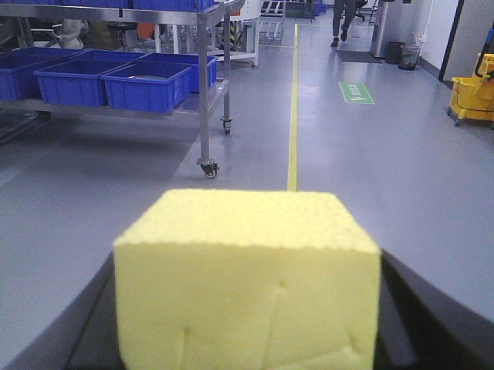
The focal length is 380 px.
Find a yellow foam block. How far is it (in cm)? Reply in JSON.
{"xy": [247, 285], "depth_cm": 7.3}
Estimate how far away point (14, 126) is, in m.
2.635
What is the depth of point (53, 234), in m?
1.650
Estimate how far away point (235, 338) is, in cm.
7.5
